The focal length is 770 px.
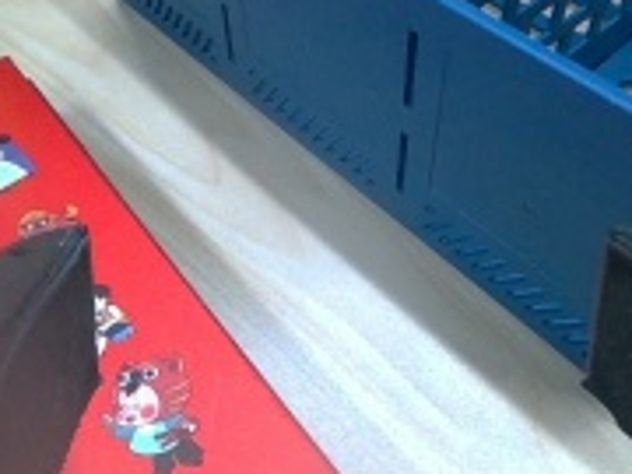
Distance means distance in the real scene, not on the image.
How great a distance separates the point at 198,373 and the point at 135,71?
15.5cm

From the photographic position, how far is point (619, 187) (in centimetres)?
16.0

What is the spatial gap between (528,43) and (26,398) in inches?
4.85

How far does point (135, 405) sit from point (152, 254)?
0.042 meters

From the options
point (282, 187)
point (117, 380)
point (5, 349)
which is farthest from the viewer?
point (282, 187)

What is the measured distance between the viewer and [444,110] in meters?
0.190

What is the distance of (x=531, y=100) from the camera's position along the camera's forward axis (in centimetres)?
16.4

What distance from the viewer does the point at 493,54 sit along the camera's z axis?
165 mm

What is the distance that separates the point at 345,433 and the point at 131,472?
0.206ft

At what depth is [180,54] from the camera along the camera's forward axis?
0.296 m

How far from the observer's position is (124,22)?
0.309 m

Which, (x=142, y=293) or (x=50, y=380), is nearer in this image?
(x=50, y=380)

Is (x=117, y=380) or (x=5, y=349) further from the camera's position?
(x=117, y=380)

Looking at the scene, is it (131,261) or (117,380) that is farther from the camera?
(131,261)

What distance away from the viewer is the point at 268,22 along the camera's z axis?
0.233m

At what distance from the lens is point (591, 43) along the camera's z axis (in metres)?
0.267

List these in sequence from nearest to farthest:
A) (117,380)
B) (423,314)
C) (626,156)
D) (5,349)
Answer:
(5,349) → (626,156) → (117,380) → (423,314)

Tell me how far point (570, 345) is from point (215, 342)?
9.5 centimetres

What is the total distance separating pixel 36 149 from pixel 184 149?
0.056m

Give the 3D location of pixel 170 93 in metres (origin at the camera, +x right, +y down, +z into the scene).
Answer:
(-0.055, -0.054, 0.282)

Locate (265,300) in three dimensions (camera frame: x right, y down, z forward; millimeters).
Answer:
(-16, 19, 229)

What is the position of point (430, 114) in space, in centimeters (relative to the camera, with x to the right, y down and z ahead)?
(2.8, -3.1, 19.5)

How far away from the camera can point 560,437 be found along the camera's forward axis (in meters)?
0.201
